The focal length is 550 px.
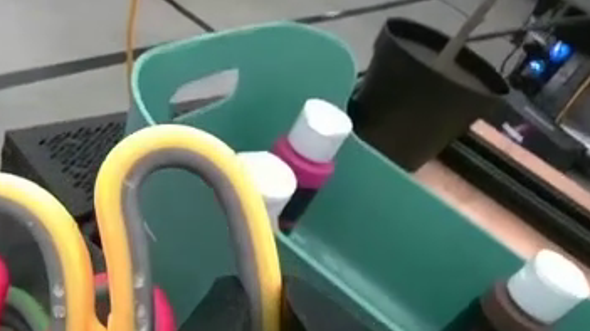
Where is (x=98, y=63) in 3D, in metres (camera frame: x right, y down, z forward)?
(-0.750, -0.394, 2.012)

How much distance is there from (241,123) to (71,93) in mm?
1658

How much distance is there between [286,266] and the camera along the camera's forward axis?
163 millimetres

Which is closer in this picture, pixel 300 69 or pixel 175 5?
pixel 300 69

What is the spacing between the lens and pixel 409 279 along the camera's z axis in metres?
0.345

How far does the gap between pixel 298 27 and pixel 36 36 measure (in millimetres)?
1967

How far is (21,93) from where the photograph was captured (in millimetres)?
1661

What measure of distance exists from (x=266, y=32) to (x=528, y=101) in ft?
11.014

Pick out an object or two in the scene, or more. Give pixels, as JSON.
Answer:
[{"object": "yellow scissors", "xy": [83, 256]}]

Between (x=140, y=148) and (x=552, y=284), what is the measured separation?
0.733 feet

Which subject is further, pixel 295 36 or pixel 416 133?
pixel 416 133

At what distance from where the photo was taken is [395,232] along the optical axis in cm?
34.2

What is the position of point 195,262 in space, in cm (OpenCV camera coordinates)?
(-3.5, 3.4, 18.7)

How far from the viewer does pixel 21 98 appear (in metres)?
1.646

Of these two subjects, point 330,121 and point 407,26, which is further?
point 407,26

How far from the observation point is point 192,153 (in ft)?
0.340

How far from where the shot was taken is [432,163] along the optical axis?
1.815 feet

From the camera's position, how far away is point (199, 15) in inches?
109.07
